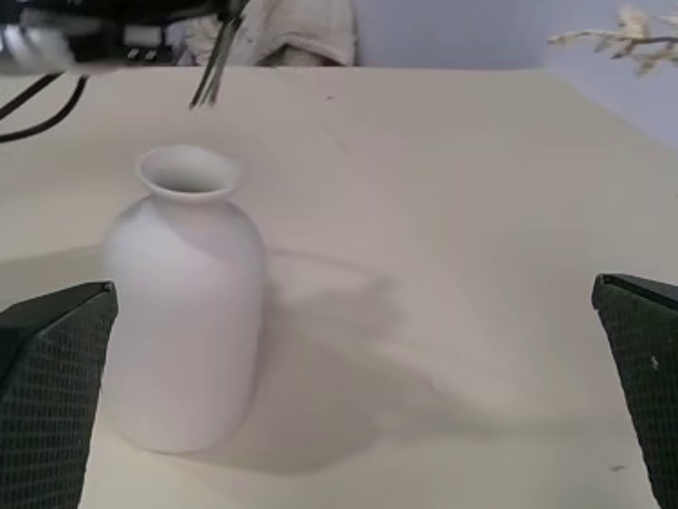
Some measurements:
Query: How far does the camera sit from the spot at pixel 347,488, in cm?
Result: 36.0 cm.
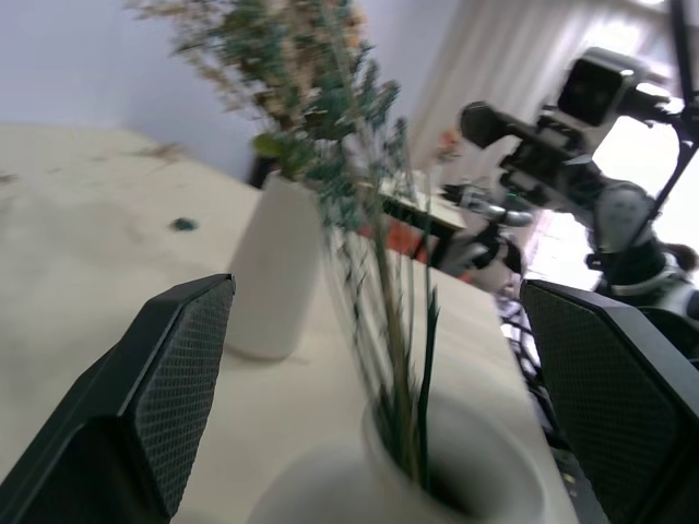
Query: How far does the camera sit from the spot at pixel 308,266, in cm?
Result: 32.3 cm.
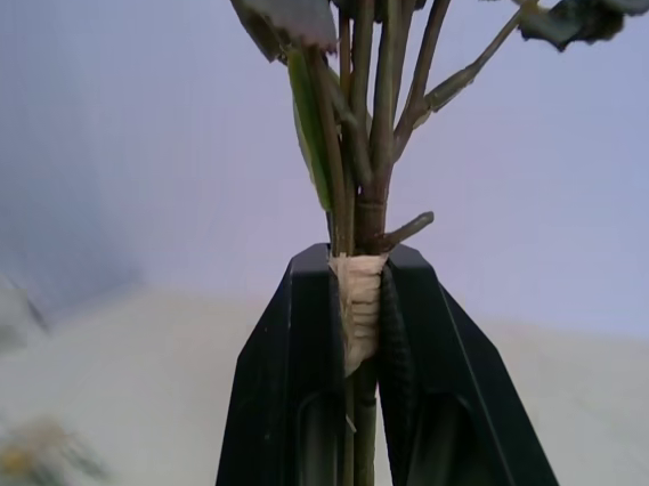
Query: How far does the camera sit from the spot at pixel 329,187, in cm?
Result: 8.7 cm.
